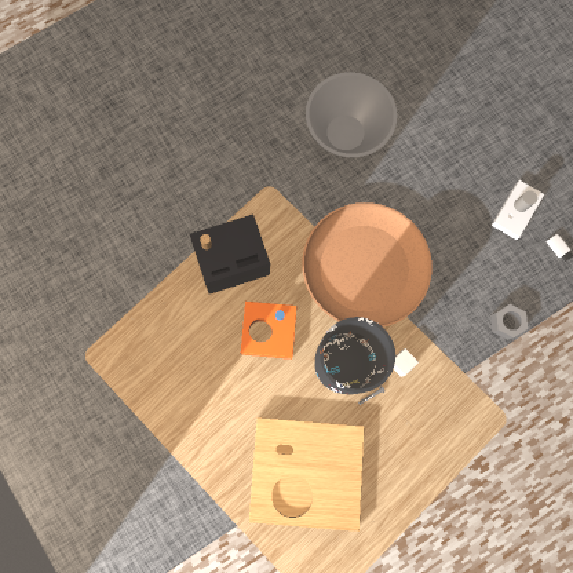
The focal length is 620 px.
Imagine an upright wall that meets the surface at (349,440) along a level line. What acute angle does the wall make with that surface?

90 degrees

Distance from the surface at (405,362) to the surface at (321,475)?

18 cm

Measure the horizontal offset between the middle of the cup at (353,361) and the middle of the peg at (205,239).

23 cm

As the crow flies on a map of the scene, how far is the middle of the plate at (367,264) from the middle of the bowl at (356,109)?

20 cm

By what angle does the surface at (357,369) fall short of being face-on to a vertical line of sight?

0 degrees

